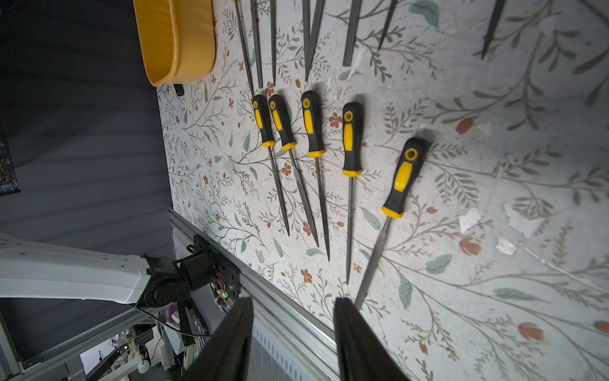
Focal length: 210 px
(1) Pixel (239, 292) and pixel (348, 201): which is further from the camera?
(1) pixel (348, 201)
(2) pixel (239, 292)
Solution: 2
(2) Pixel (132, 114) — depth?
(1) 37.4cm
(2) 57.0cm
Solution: 2
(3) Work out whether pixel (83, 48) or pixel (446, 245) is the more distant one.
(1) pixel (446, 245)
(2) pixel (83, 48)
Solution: 2
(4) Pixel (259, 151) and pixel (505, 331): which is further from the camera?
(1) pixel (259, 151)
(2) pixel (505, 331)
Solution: 1
